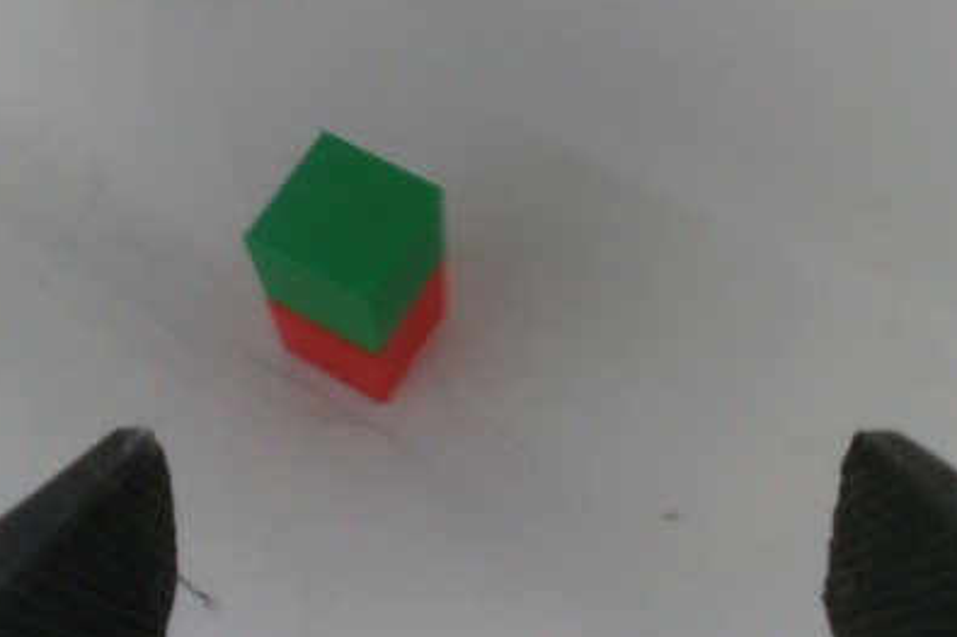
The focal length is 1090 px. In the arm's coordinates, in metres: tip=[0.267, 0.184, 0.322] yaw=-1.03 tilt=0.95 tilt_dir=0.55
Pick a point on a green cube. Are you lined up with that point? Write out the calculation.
Green cube: pixel (345, 226)
Going straight down, the gripper lands: below the image
Error right in the image ≈ -0.041 m
Error up in the image ≈ 0.161 m
Image right, in the arm's axes = (cos(yaw), sin(yaw)) = (cos(-1.03), sin(-1.03)) = (0.515, -0.857)
Image up, in the arm's axes = (-sin(yaw), cos(yaw)) = (0.857, 0.515)
Move = error right · image right + error up · image up = -0.041 · (0.515, -0.857) + 0.161 · (0.857, 0.515) = (0.117, 0.118) m
New position = tip + move = (0.267, 0.184) + (0.117, 0.118) = (0.384, 0.302) m
Length of the move = √(0.117² + 0.118²) = 0.166 m
Lined up (within 0.02 m)? 0.166 ≥ 0.02, so no
